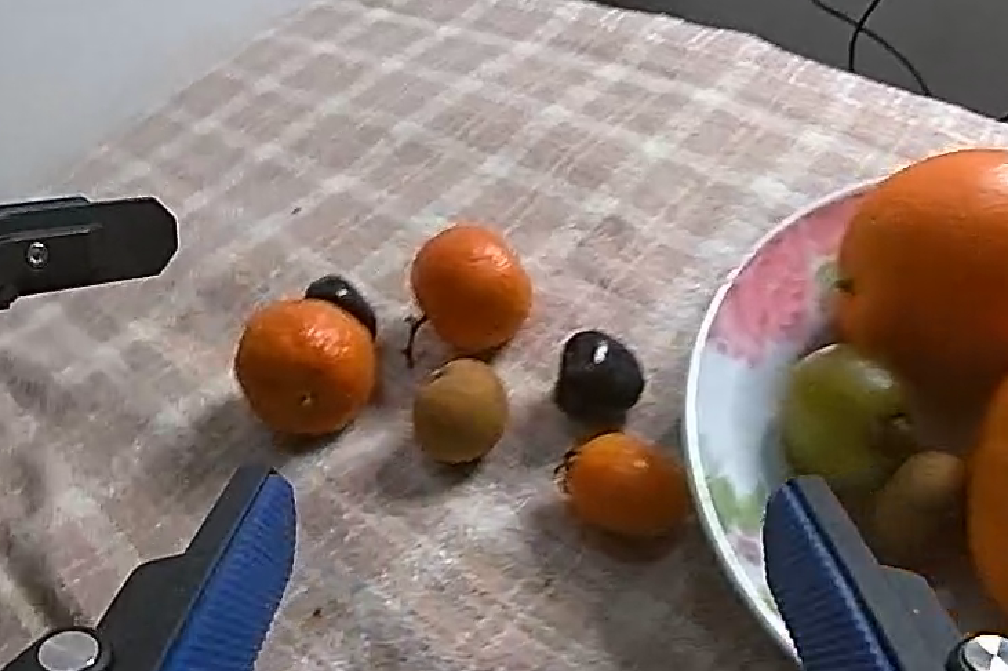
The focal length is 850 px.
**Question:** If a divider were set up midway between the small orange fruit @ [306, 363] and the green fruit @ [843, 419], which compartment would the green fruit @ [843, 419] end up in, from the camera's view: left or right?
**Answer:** right

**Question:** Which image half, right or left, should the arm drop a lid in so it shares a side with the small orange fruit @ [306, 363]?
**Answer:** left

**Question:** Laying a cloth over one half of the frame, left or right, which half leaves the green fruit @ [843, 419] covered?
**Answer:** right

